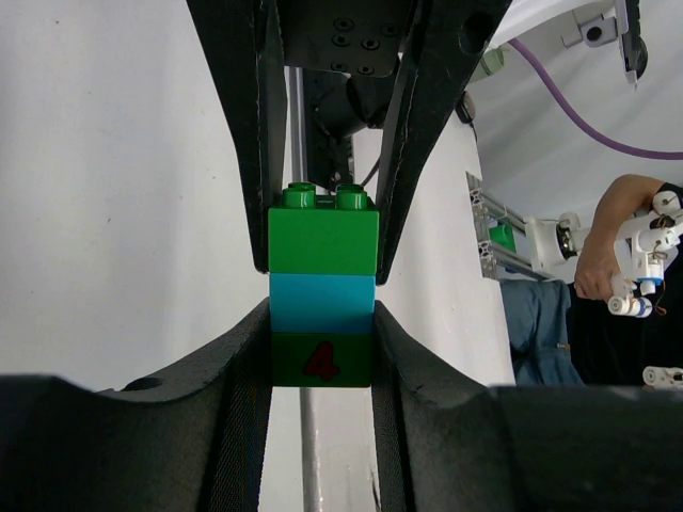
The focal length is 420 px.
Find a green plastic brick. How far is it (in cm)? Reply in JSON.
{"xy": [326, 237], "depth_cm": 11.9}
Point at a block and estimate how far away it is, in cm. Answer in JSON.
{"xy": [306, 360], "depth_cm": 12.9}
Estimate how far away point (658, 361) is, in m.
0.934
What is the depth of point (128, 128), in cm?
35.0
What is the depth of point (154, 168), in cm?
36.0
